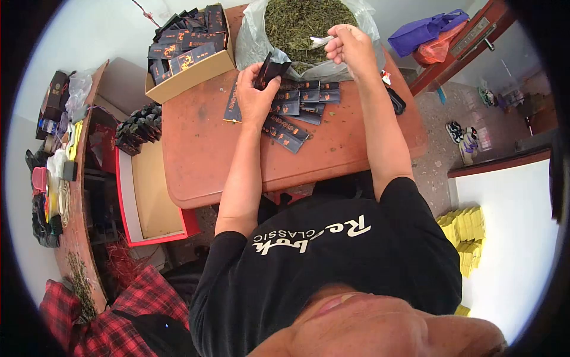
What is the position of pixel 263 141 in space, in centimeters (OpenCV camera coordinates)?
(-5.2, -8.4, 42.3)

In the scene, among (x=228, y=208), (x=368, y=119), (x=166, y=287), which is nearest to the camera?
(x=368, y=119)

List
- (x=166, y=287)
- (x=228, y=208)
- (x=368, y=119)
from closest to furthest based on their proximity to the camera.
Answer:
(x=368, y=119) < (x=228, y=208) < (x=166, y=287)

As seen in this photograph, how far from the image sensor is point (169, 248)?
1065 millimetres

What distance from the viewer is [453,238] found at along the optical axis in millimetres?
925

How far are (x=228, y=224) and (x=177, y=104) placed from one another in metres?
0.387

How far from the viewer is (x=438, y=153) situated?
1.231m

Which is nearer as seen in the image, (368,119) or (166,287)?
(368,119)

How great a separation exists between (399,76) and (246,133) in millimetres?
508

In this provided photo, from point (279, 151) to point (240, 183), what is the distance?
0.120 metres

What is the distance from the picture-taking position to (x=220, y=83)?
436mm

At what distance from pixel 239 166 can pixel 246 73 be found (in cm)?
19.0

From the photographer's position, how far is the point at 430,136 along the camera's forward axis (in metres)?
1.242

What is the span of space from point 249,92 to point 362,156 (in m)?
0.294

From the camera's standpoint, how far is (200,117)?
432 millimetres

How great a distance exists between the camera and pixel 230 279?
0.208 metres

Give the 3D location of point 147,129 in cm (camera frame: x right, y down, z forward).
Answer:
(-54.1, -18.8, 54.2)

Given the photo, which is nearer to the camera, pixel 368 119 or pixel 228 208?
pixel 368 119

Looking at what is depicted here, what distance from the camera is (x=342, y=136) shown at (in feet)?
1.364

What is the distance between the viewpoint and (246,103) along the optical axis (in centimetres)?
33.0

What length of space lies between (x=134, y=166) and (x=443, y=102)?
2.659m

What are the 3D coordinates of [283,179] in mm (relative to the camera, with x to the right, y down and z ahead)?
(-5, 4, 423)
